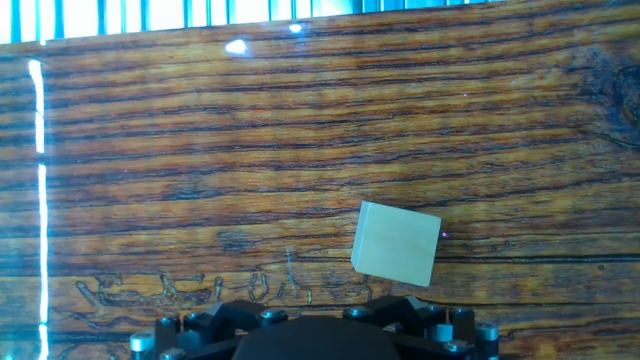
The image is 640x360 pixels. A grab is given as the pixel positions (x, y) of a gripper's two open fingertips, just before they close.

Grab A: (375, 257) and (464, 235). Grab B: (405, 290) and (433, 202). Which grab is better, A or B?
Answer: B

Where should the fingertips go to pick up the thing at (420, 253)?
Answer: [[346, 230], [438, 248]]

